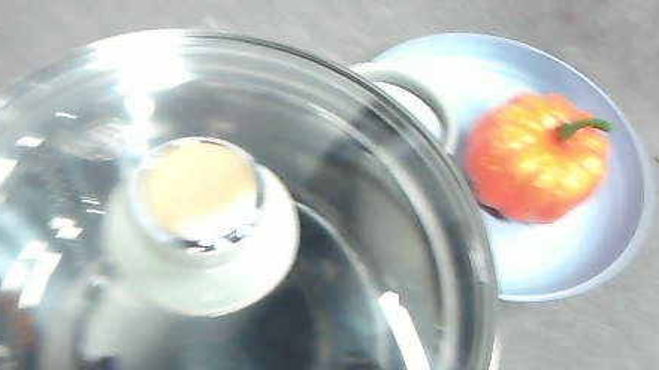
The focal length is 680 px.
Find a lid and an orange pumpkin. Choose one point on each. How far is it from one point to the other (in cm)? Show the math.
Lid: pixel (206, 209), depth: about 22.4 cm
Orange pumpkin: pixel (535, 157), depth: about 39.9 cm
Difference across the image: about 19.1 cm
Depth difference = 39.9 - 22.4 = 17.5 cm
Straight-line distance = sqrt(difference across the image^2 + depth difference^2) = sqrt(19.1^2 + 17.5^2) = 25.9 cm
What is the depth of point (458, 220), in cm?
28.7
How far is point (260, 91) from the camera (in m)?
0.33
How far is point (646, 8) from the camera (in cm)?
53.0
